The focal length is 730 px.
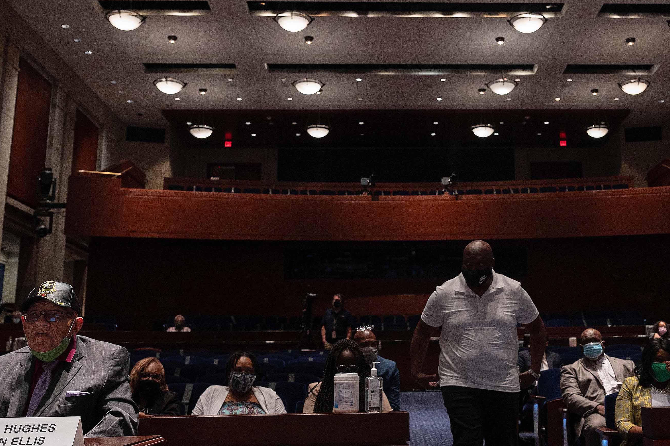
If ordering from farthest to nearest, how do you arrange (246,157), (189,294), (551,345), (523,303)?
1. (246,157)
2. (189,294)
3. (551,345)
4. (523,303)

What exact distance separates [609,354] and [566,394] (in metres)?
4.23

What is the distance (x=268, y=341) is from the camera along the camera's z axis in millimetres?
12529

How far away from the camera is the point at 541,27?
13328 millimetres

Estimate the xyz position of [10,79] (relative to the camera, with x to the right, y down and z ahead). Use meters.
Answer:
(-5.80, -2.59, 13.63)

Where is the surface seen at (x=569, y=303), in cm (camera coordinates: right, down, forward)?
(571, 195, 1731)

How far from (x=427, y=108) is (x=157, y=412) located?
1438cm

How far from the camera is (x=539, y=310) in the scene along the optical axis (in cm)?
1823

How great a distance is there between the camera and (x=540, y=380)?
6.30 metres

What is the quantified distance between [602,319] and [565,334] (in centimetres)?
344

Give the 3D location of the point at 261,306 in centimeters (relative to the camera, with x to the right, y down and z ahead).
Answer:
(-174, 199, 1790)

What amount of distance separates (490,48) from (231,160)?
30.6 feet

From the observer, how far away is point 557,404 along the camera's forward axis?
18.7 ft

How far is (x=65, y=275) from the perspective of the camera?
64.6 ft

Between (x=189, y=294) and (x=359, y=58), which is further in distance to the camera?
(x=189, y=294)

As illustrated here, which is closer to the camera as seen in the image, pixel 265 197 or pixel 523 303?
pixel 523 303

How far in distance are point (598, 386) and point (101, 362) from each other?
12.3 ft

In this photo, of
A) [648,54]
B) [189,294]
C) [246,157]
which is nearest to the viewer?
[648,54]

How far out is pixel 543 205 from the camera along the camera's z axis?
15.5 meters

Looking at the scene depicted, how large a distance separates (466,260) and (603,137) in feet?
57.4

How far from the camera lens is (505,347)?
3.62 metres

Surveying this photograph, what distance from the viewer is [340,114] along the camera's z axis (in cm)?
1848

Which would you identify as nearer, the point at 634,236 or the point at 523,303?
the point at 523,303
